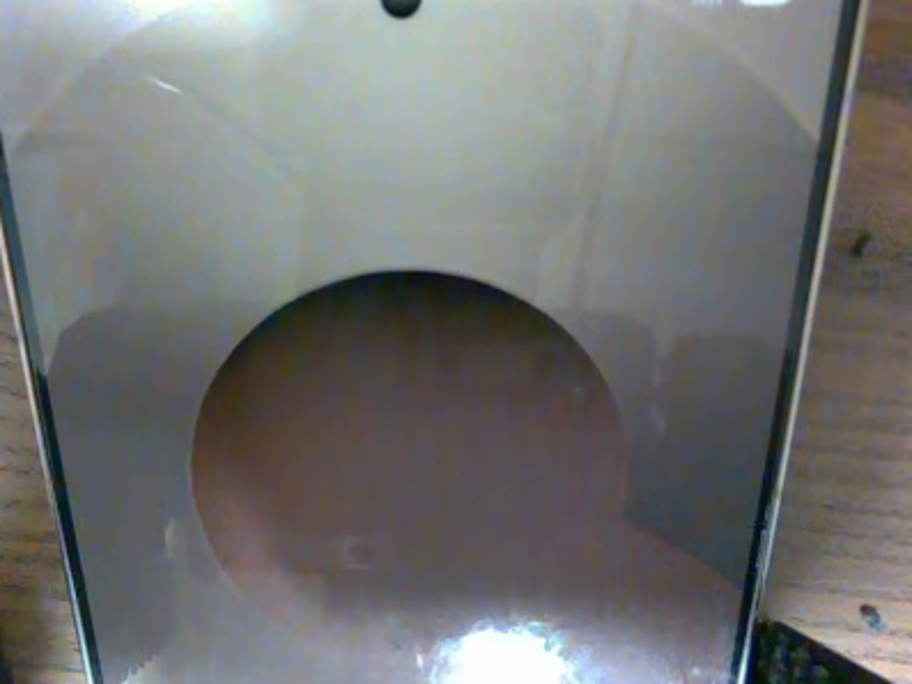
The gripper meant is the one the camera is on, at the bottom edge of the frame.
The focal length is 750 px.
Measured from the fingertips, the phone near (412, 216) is 56 mm away.
